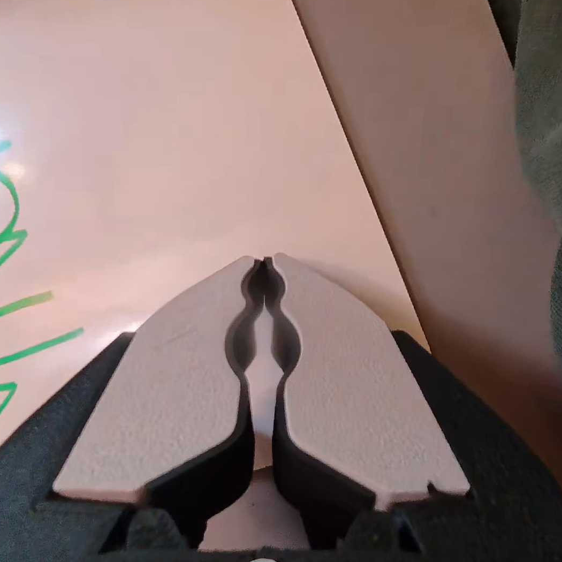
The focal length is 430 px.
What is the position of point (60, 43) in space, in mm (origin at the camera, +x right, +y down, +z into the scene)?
(-94, -101, 182)

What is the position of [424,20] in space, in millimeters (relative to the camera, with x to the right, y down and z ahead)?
(48, -88, 149)

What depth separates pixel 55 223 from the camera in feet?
0.561

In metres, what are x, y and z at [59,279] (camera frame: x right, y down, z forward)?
(-0.088, -0.001, 0.167)

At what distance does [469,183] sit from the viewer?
139 mm

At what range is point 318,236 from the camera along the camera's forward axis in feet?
0.483

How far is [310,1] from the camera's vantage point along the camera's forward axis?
15.9 cm

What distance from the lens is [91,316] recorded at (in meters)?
0.162

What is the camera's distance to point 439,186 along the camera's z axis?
0.141 m

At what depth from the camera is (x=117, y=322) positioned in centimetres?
15.9

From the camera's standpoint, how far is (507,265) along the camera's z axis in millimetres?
134

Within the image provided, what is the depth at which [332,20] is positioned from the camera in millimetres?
156
